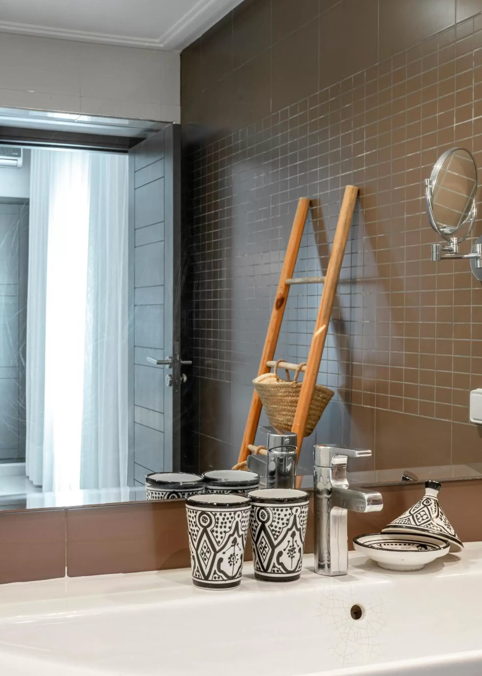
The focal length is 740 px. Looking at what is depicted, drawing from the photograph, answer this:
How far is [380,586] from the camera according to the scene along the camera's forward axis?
1.12 metres

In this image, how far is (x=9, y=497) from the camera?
1177mm

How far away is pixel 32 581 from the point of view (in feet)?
3.70

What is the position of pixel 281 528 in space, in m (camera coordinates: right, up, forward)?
(0.06, -0.29, 1.11)

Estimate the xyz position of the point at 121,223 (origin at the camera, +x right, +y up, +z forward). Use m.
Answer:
(-0.21, 0.20, 1.28)

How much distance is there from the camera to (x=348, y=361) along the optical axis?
4.94 feet

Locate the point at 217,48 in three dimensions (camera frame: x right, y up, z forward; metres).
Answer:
(-0.04, 0.53, 1.37)

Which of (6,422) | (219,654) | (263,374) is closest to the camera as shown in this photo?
(219,654)

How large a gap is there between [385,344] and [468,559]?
0.46 m

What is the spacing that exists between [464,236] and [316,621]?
0.84 metres

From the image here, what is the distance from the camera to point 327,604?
1078mm

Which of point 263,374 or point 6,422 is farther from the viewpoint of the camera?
point 263,374

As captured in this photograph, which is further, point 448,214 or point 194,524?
point 448,214

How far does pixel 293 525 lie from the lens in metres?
1.12

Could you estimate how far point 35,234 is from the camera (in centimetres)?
121

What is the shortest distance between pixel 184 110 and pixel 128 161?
15 cm

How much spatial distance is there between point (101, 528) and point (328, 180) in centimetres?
81

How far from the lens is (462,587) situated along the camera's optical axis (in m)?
1.16

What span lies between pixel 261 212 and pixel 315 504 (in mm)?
569

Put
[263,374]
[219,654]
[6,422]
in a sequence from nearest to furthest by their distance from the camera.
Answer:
[219,654], [6,422], [263,374]

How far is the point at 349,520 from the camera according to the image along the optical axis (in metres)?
1.33

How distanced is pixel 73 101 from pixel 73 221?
0.69 ft

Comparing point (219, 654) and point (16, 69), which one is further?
point (16, 69)
